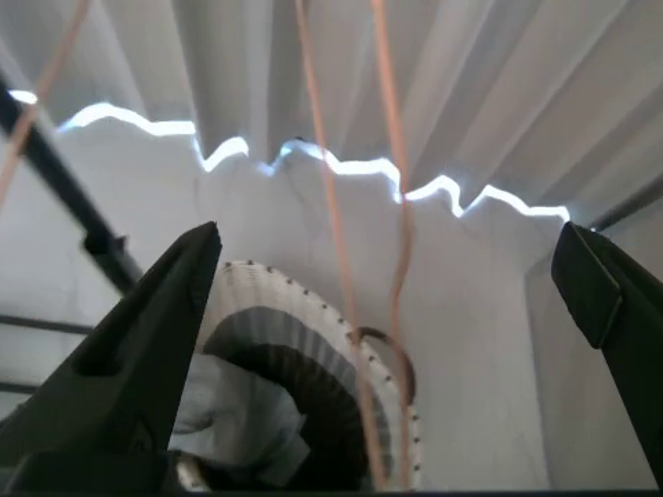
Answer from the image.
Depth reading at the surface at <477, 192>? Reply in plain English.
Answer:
I'd estimate 54.9 inches.
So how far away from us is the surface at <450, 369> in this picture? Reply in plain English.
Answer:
Approximately 47.1 inches.
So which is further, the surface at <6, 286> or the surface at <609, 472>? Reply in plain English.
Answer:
I think the surface at <6, 286>.
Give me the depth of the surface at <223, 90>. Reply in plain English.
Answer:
Estimated at 45.3 inches.
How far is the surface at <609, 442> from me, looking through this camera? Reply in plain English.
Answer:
37.4 inches from the camera.
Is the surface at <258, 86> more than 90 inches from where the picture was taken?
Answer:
No.
